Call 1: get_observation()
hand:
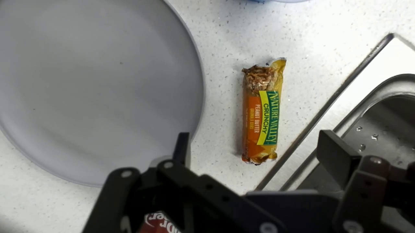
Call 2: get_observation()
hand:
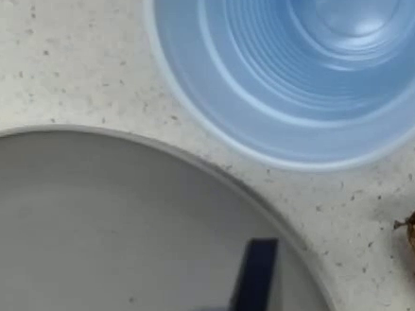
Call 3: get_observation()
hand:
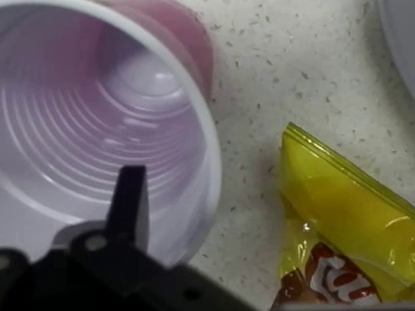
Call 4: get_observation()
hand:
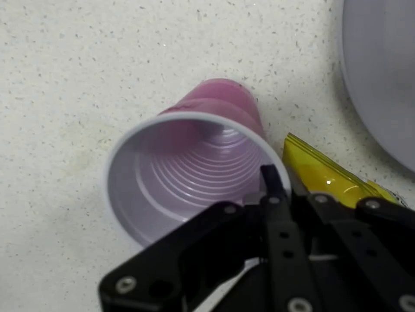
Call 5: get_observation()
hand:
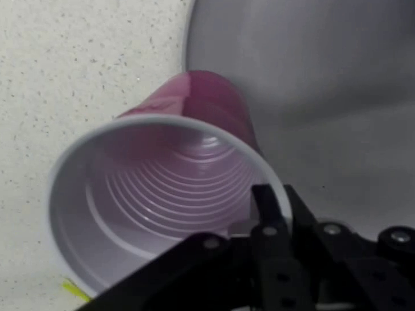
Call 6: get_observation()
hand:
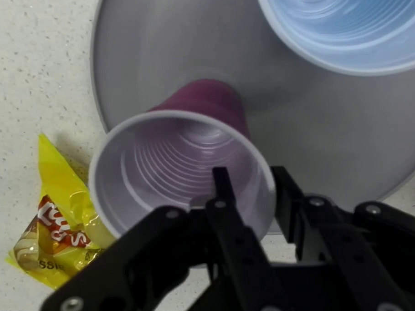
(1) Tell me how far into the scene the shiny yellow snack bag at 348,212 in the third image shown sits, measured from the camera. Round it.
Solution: 23 cm
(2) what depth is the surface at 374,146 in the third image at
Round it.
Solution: 26 cm
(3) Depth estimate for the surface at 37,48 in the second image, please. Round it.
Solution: 34 cm
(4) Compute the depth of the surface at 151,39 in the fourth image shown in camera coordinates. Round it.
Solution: 24 cm
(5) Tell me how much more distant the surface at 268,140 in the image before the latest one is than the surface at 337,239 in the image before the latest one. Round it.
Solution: 17 cm
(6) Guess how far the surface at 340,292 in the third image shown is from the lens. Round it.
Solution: 25 cm
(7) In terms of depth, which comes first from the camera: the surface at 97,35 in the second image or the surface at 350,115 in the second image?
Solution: The surface at 350,115 in the second image
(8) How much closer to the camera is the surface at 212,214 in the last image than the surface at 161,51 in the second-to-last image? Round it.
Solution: 17 cm
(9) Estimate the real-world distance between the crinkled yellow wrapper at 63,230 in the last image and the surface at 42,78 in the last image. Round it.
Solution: 13 cm
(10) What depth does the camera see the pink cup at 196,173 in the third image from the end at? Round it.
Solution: 22 cm
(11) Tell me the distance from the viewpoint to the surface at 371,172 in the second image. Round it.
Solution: 31 cm
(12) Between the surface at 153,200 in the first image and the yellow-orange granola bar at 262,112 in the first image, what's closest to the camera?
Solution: The surface at 153,200 in the first image
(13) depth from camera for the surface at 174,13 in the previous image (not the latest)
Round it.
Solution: 27 cm
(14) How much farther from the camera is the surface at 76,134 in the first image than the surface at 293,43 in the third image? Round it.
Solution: 6 cm
